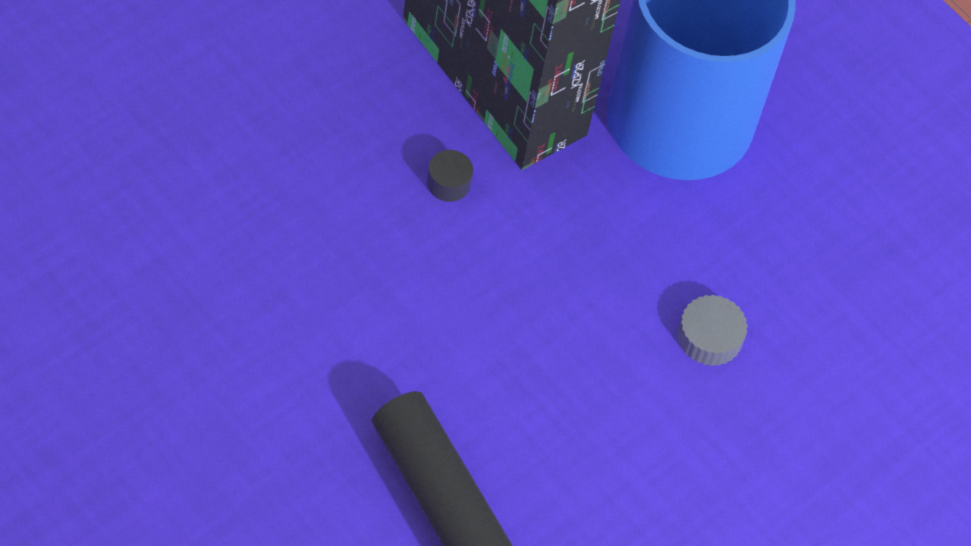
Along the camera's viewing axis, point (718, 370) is 45.3 in out.
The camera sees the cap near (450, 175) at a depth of 46.2 in.
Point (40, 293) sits 44.8 in from the camera.
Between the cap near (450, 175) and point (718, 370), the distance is 5.8 in.
